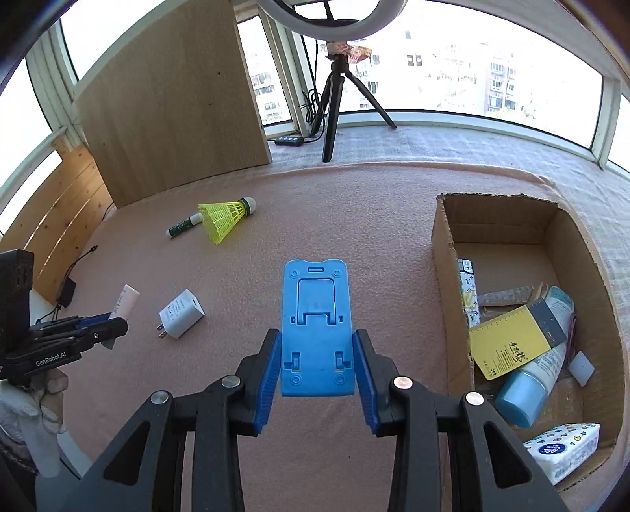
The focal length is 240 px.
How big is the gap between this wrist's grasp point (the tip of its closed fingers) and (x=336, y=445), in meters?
0.10

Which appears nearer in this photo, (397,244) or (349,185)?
(397,244)

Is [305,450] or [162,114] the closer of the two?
[305,450]

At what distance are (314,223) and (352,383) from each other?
224 millimetres

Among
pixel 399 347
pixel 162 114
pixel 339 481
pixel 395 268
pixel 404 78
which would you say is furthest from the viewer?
pixel 404 78

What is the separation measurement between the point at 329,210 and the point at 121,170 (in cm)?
59.5

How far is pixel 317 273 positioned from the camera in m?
0.13

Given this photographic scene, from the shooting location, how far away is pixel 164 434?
0.05 m

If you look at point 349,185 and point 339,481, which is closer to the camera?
point 339,481

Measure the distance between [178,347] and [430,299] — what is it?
0.27 m

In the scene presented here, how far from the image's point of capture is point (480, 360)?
5.61 inches

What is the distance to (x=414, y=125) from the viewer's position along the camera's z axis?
42.6 cm

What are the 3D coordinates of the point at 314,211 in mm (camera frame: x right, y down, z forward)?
(-3, -80, 310)

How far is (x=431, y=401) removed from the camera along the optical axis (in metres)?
0.06

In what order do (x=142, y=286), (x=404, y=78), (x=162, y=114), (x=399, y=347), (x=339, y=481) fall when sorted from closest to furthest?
(x=339, y=481) < (x=399, y=347) < (x=142, y=286) < (x=162, y=114) < (x=404, y=78)

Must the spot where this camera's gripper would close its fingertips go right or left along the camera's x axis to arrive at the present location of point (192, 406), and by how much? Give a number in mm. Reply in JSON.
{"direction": "left", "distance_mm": 42}

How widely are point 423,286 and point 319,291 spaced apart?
134 mm

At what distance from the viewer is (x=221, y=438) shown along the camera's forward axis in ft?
0.16

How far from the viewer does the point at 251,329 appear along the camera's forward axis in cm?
23.1

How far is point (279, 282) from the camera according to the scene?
0.26m

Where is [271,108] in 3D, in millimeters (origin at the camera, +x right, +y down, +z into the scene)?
(-104, -381, 460)

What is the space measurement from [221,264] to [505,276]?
1.078 feet

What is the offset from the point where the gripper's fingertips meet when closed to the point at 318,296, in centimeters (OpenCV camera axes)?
(0.0, -2.4, -0.2)

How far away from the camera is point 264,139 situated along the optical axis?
39.2cm

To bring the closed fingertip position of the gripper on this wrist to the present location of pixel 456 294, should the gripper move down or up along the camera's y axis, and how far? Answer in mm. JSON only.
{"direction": "up", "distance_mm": 22}

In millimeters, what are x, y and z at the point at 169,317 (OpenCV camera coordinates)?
(-162, 48, 231)

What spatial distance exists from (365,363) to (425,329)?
13.2 cm
